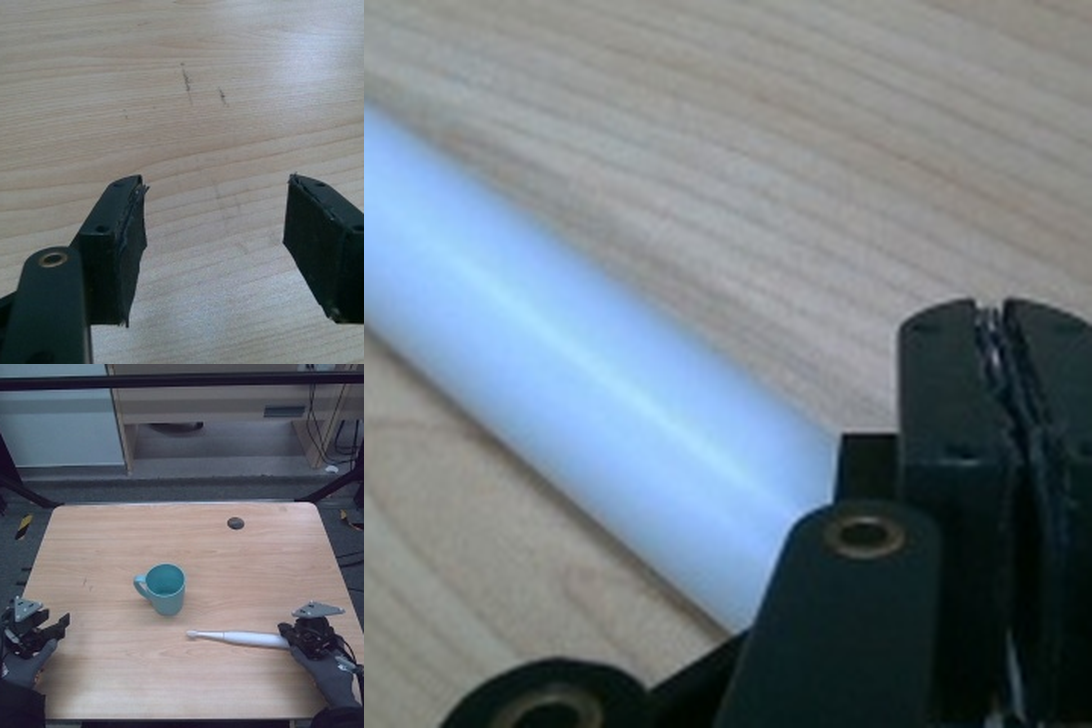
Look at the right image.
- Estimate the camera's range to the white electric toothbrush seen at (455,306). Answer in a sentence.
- The white electric toothbrush seen at (455,306) has a depth from the camera of 13.6 cm.
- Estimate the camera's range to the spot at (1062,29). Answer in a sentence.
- The spot at (1062,29) has a depth from the camera of 15.2 cm.
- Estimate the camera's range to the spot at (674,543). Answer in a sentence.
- The spot at (674,543) has a depth from the camera of 10.4 cm.
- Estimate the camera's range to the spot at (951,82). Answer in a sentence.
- The spot at (951,82) has a depth from the camera of 15.2 cm.
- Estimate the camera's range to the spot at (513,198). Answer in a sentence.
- The spot at (513,198) has a depth from the camera of 15.8 cm.
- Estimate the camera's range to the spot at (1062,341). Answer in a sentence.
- The spot at (1062,341) has a depth from the camera of 8.9 cm.
